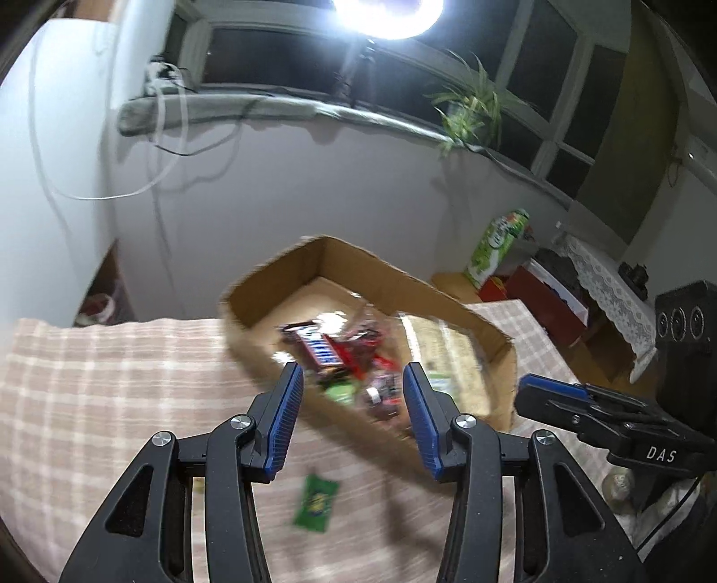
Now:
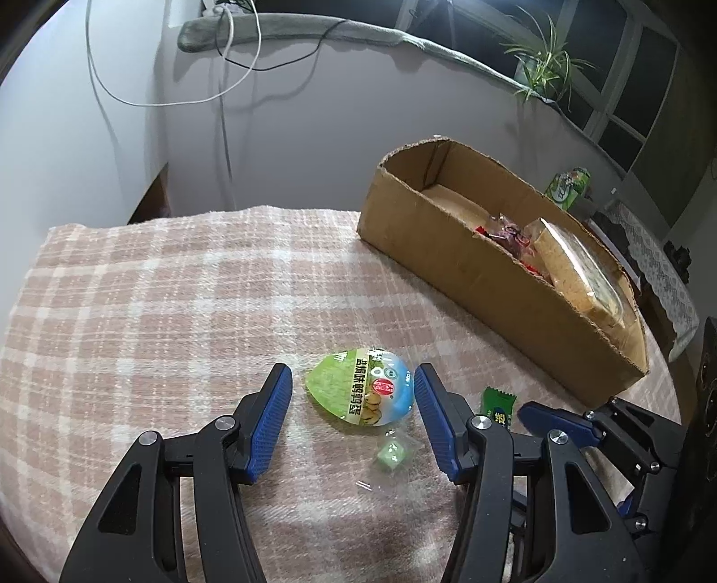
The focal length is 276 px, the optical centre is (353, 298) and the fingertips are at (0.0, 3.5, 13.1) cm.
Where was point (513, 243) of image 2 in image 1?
[358, 345]
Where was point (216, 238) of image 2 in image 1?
[128, 349]
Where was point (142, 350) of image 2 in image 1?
[87, 427]
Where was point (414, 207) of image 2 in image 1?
[241, 341]
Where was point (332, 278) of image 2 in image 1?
[200, 385]
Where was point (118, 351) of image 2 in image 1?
[74, 427]
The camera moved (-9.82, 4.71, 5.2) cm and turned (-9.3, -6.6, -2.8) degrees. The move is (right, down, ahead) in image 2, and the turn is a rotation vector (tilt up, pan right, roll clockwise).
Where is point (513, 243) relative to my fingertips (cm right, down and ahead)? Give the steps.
In image 1: (358, 345)
Lens distortion: too large to triangulate
Depth by eye ≈ 19.6 cm
Right of the camera ≈ 13.1 cm
Down from the camera ≈ -4.5 cm
From the fingertips = (right, down, depth) - fingertips = (13.1, -4.5, 19.6) - (0.0, 3.5, 13.1) = (13.1, -8.0, 6.5) cm
Between the fingers? no
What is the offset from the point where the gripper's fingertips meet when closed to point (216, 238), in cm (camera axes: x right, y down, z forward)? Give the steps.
In image 1: (128, 349)
Lens distortion: too large to triangulate
Depth by eye ≈ 17.5 cm
Right of the camera ≈ -9.7 cm
Down from the camera ≈ -4.3 cm
From the fingertips = (right, down, depth) - fingertips = (-9.7, -4.3, 17.5) - (0.0, 3.5, 13.1) = (-9.7, -7.8, 4.4) cm
Between the fingers? no
